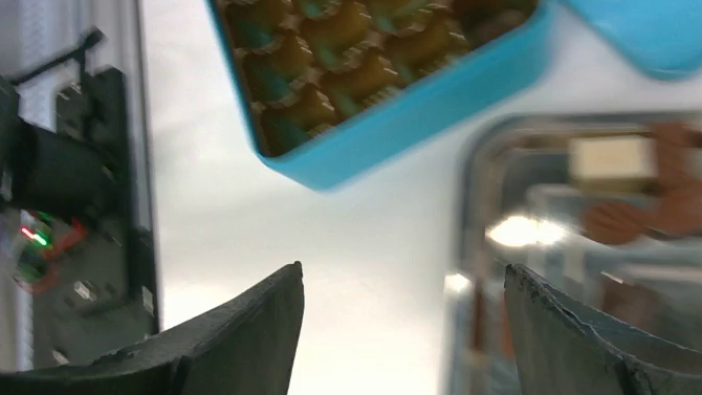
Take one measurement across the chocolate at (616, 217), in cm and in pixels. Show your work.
True size ≈ 2.3 cm
Opposite edges: (616, 200), (616, 244)
Size in pixels = 244 − 200 = 44 px
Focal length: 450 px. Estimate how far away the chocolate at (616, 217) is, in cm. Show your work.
Distance from the camera = focal length × true size ÷ size in pixels = 450 × 2.3 ÷ 44 = 23.5 cm
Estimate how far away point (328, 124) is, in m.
0.266
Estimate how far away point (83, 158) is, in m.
0.320
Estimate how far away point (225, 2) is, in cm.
28.4
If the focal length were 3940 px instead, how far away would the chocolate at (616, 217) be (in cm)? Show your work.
Distance from the camera = focal length × true size ÷ size in pixels = 3940 × 2.3 ÷ 44 = 206.0 cm
